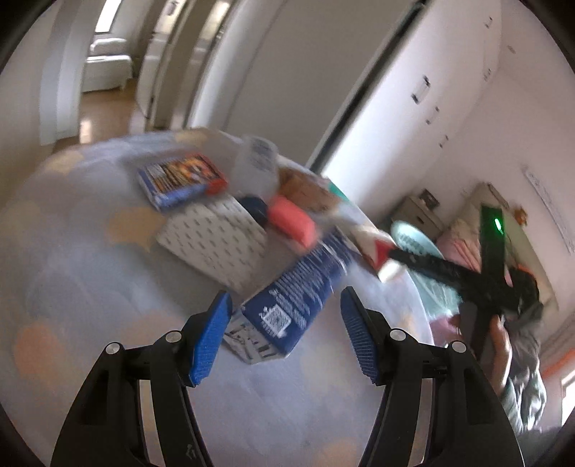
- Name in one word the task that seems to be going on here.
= Sorting
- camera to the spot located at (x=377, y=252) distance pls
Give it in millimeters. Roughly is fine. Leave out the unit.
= 272
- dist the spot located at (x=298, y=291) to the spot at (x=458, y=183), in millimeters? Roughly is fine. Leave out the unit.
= 2530
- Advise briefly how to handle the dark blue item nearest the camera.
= Grip its sides gently
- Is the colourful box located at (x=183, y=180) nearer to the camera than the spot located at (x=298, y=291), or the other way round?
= spot located at (x=298, y=291)
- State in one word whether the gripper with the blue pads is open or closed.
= Open
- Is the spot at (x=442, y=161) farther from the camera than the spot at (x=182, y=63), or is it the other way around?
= spot at (x=442, y=161)
